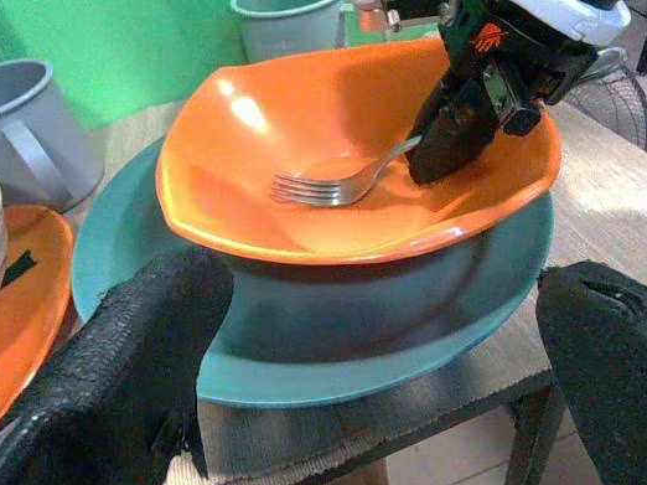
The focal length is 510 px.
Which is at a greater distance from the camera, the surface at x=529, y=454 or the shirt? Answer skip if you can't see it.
skip
